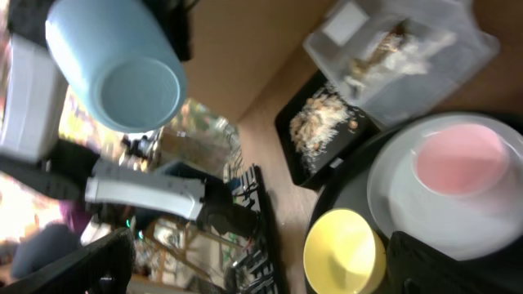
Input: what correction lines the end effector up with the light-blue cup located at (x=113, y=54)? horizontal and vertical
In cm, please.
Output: Left by 9.0 cm / up by 5.6 cm.
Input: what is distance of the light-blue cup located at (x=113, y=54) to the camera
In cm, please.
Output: Approx. 16.1 cm.
